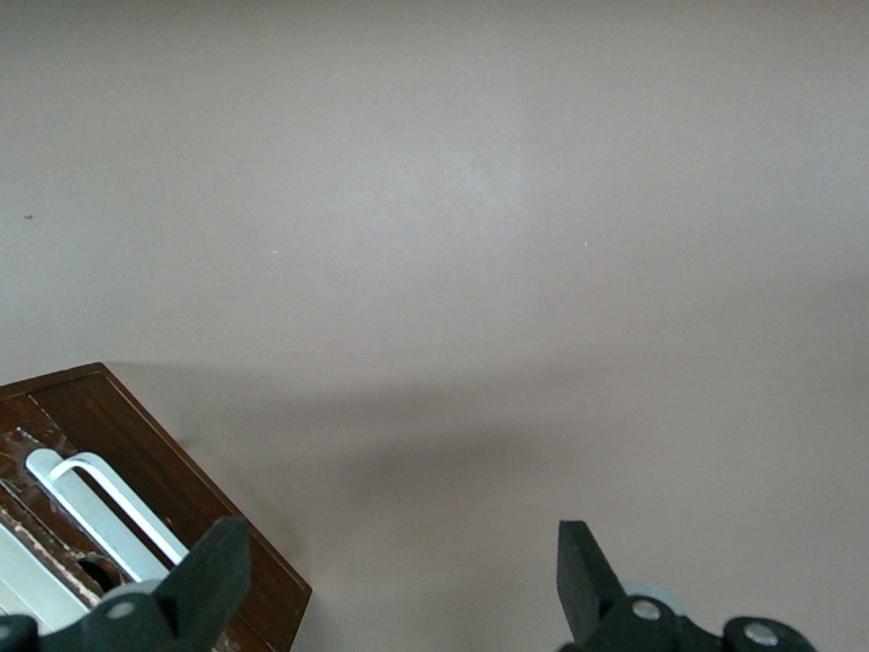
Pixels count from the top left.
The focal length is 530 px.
Ignoring sideways offset, the handle at [114, 492] is ahead of the fingertips along the tool axis by 9.9 inches.
The arm's lateral step to align the jaws with the handle at [114, 492] is 9.9 inches left.
